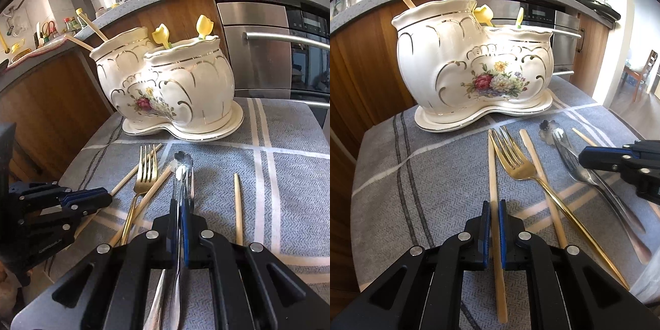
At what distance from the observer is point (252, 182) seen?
129mm

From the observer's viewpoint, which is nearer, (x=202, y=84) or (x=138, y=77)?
(x=202, y=84)

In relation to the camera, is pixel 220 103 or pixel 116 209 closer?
pixel 220 103

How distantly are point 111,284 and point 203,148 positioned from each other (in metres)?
0.165

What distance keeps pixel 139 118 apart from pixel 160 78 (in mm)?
80

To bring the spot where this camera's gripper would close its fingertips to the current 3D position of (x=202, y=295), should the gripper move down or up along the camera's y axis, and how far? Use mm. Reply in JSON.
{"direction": "down", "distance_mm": 59}

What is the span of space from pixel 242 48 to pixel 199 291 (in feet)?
1.655

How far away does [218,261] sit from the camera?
5.6 cm

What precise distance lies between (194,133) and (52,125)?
1.355 feet

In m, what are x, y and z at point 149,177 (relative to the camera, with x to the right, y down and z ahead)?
(-0.017, 0.014, 0.178)

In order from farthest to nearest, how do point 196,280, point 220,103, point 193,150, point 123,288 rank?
point 193,150, point 220,103, point 196,280, point 123,288

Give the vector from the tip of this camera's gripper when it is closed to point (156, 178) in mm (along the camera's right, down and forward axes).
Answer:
(-22, -22, 46)

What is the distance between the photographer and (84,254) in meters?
0.138

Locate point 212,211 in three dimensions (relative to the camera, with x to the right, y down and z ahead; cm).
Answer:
(4.1, 4.1, 12.7)

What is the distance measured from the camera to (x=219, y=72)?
117 mm

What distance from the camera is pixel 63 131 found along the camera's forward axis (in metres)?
0.394

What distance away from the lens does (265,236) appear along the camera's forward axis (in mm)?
94

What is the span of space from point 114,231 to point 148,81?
0.521ft

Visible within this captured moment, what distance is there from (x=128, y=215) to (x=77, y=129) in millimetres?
419

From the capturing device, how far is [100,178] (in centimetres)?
21.3

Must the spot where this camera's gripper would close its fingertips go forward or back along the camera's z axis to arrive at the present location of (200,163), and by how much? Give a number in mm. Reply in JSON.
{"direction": "forward", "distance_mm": 39}

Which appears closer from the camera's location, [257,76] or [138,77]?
[138,77]

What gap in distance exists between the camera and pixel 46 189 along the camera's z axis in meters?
0.149

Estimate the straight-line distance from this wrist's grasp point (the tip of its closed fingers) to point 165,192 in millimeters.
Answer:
35

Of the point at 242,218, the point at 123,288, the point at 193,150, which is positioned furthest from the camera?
the point at 193,150

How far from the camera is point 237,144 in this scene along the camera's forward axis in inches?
6.54

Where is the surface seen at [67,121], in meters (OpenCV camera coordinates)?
(-0.307, -0.135, 0.406)
